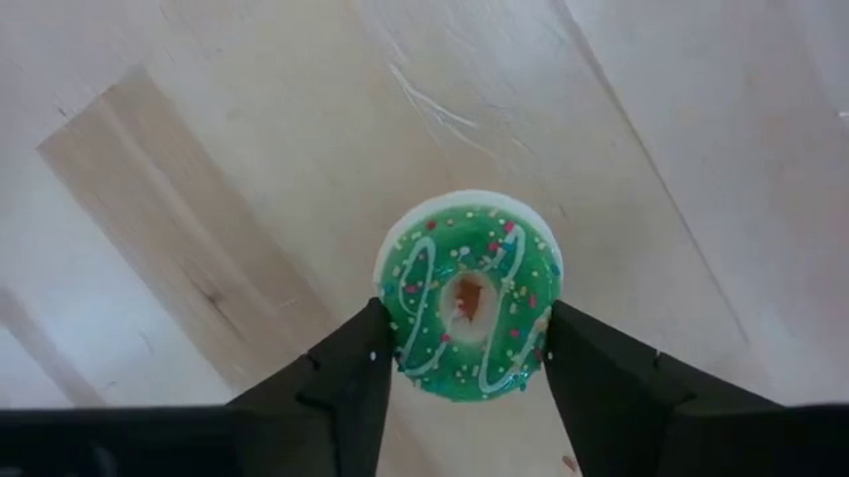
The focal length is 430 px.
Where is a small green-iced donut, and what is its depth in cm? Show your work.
Pixel: (470, 259)
Edges: (446, 195), (503, 393)
Apparent span = sqrt((503 - 446)^2 + (393 - 195)^2) = 206 px
Actual span ≈ 4.8 cm
Depth = focal length * actual span / apparent span = 430 * 4.8 / 206 = 10.0 cm
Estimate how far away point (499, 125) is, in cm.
10.9
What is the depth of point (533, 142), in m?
0.11
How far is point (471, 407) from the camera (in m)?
0.13
